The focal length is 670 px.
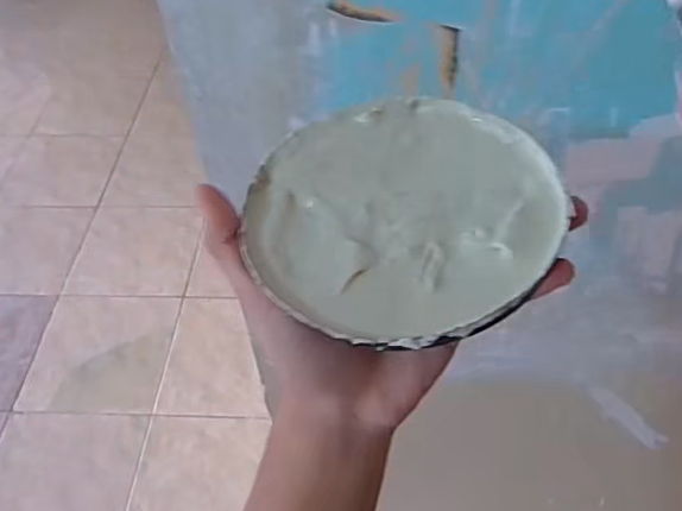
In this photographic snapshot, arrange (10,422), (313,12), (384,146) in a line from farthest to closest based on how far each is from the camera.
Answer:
1. (10,422)
2. (313,12)
3. (384,146)

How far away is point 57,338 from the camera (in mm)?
1887

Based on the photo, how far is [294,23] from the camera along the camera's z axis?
44.1cm

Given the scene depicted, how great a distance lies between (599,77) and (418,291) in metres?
0.251

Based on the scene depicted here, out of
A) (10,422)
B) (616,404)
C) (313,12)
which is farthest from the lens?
(10,422)

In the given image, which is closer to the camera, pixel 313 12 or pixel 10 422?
pixel 313 12

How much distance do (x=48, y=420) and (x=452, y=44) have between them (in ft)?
5.209

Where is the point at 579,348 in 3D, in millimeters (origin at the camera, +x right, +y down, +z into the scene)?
(250, 98, 700)

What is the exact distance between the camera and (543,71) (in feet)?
1.500

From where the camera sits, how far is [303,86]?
1.560ft

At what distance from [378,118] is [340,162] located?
3.6 cm

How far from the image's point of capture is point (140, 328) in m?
1.935

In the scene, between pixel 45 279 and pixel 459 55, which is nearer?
pixel 459 55

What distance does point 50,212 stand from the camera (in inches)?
85.44

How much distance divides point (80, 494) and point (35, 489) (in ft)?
0.368

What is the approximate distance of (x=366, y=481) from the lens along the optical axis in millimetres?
344

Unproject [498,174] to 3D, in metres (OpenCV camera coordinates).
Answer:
(0.078, -0.041, 0.333)

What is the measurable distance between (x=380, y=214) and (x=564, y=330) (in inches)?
16.33

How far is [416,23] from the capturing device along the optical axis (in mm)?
440

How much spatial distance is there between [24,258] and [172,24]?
77.64 inches

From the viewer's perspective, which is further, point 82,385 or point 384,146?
point 82,385

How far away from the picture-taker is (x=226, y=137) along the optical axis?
20.23 inches

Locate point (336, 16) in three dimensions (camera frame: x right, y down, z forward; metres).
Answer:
(-0.003, -0.156, 0.437)
